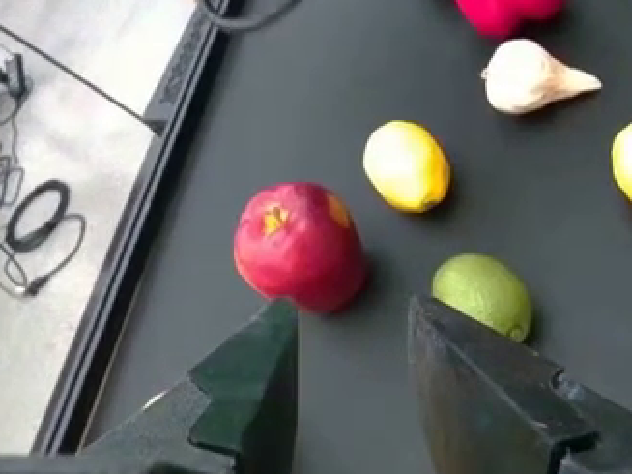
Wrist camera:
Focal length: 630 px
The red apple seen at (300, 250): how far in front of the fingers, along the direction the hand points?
Around 0.237 m

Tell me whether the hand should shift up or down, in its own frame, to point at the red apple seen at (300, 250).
Down

